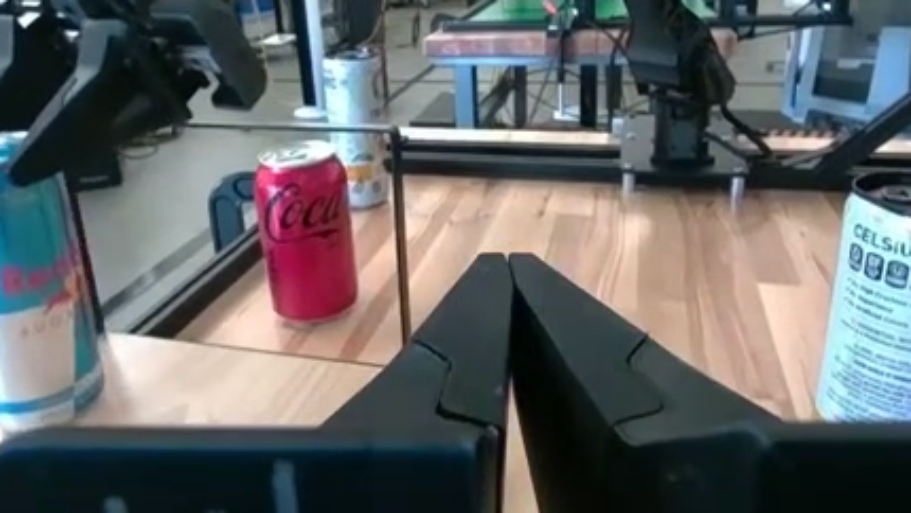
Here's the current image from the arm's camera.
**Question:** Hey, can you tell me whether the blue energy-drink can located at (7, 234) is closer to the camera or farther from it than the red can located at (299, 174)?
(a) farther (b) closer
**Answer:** (b) closer

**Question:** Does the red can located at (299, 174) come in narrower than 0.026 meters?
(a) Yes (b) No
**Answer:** (b) No

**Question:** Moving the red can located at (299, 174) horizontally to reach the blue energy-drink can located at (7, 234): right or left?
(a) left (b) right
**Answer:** (a) left

